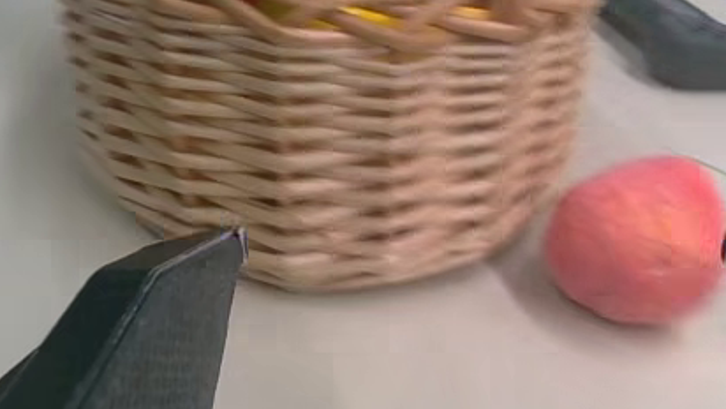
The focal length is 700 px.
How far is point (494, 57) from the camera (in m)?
0.206
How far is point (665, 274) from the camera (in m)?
0.238
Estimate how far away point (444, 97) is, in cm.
20.3
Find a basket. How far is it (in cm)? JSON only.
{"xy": [377, 150], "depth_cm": 20.6}
